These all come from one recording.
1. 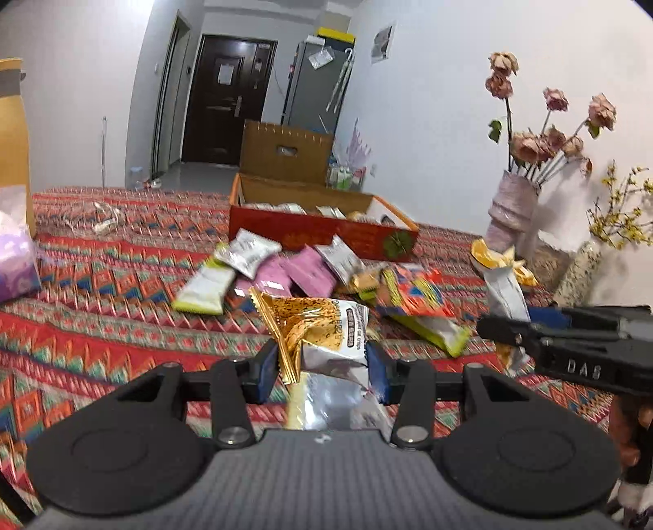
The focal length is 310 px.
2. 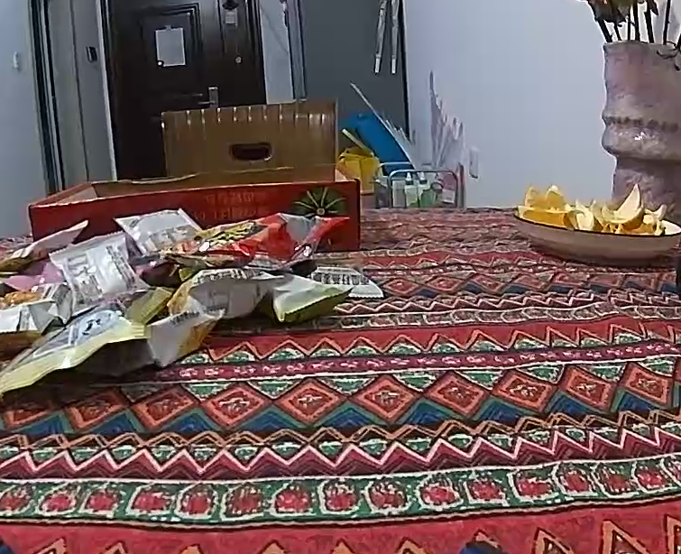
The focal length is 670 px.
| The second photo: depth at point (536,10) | 1.44 m. |
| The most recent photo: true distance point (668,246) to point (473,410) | 0.38 m. |
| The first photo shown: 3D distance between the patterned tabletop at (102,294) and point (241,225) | 0.23 m. |
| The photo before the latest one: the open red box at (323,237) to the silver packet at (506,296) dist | 0.33 m. |
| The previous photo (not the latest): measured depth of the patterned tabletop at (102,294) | 0.28 m. |
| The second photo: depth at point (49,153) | 3.69 m. |
